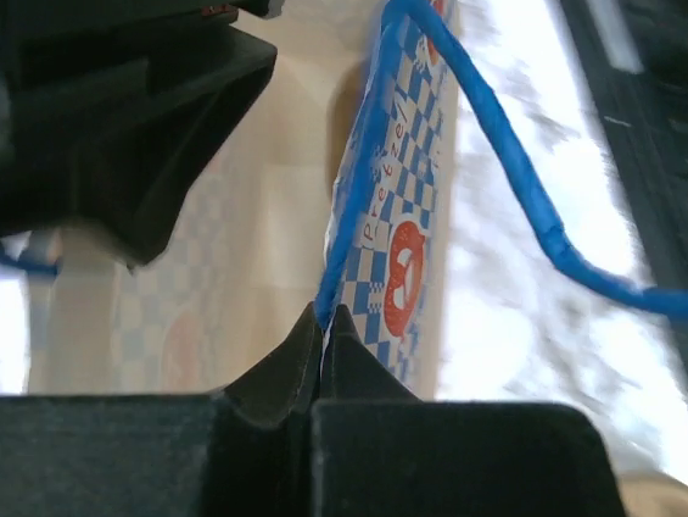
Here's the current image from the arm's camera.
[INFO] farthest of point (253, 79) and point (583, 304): point (583, 304)
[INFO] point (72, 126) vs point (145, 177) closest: point (72, 126)
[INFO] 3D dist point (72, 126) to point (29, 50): 1.1 cm
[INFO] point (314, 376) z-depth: 9.1 cm
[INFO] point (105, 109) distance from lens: 7.3 cm
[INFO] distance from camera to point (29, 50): 6.3 cm
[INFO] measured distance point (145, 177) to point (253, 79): 3.7 cm
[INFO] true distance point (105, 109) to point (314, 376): 5.8 cm
